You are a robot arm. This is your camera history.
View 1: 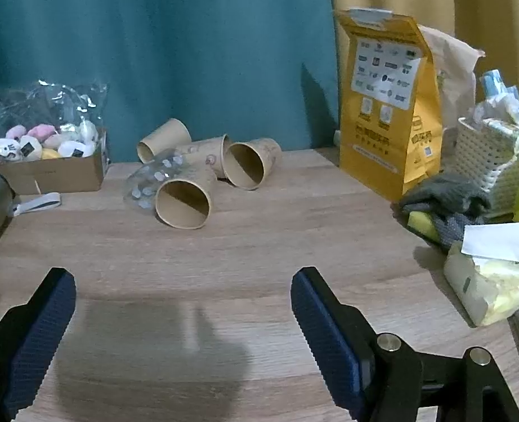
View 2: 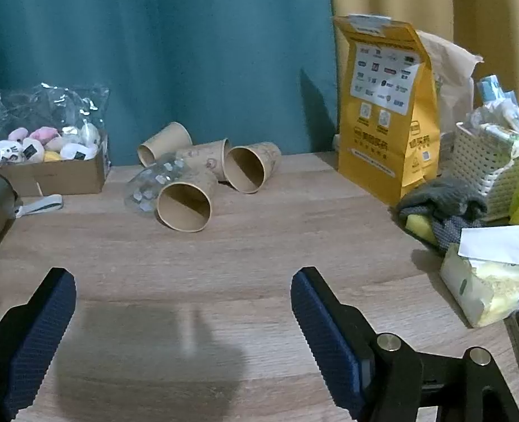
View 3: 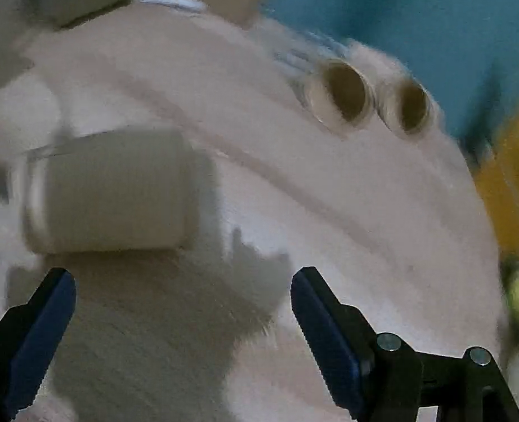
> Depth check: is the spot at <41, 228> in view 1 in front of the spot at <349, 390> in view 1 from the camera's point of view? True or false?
False.
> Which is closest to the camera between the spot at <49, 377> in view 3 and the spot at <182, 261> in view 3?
The spot at <49, 377> in view 3.
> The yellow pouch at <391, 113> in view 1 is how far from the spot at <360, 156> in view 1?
0.102 m.
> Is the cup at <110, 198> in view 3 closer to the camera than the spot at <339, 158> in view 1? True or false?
True.
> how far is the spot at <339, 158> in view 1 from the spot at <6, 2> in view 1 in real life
0.648 m.
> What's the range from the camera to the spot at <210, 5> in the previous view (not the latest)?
0.493 m.
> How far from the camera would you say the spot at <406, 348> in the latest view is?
0.080 m.
